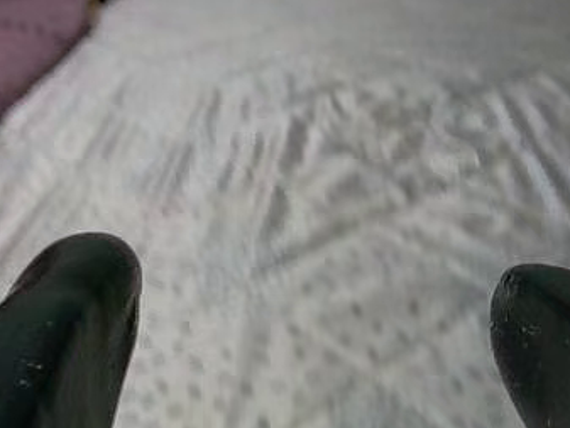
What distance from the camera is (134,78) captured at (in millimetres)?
694

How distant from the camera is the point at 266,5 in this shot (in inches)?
36.35

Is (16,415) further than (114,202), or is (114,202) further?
(114,202)

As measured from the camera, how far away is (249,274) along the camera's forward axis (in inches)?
15.88

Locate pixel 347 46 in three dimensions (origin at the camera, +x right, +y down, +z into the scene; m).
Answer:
(0.068, -0.185, 0.772)

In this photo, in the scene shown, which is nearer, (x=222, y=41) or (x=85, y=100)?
(x=85, y=100)

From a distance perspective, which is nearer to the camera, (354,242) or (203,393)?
(203,393)

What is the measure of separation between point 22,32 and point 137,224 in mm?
409

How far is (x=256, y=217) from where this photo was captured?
1.508ft

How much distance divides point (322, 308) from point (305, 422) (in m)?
0.08

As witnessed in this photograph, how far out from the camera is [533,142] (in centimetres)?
55.9

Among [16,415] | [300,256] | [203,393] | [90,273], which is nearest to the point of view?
[16,415]

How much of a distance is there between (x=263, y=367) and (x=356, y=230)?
138 mm

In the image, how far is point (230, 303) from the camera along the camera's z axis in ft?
1.25

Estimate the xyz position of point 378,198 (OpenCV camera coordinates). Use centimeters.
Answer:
(6.4, -1.0, 48.1)

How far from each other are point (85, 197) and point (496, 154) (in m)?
0.31

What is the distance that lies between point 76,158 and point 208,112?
0.13 m

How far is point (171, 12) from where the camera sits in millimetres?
900

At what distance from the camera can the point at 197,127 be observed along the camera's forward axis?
1.931 ft

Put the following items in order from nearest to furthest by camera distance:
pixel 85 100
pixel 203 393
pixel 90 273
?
pixel 90 273
pixel 203 393
pixel 85 100

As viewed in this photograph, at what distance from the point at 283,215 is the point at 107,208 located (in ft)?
0.40

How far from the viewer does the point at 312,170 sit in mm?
520

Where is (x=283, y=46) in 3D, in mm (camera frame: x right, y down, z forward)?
(-3, -186, 775)
